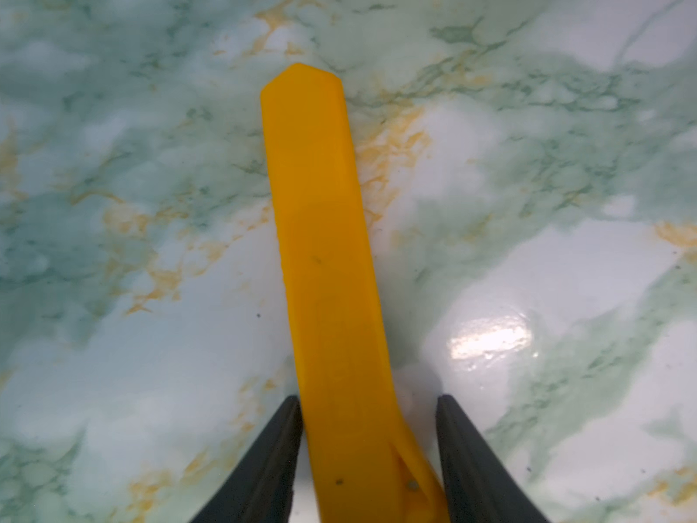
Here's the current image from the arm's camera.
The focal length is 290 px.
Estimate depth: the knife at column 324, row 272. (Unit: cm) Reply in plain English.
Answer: Along the camera's viewing axis, the knife at column 324, row 272 is 8.1 cm out.
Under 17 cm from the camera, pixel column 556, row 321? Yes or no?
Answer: yes
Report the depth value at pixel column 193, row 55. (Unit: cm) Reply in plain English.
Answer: Pixel column 193, row 55 appears at a camera distance of 8.7 cm.
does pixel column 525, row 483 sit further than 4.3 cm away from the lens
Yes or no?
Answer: yes
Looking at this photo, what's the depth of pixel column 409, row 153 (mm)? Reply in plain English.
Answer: Measured from the camera, pixel column 409, row 153 is 88 mm away.
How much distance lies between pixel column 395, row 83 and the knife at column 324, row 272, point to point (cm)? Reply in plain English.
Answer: Taking depth into account, pixel column 395, row 83 and the knife at column 324, row 272 are 5.7 cm apart.
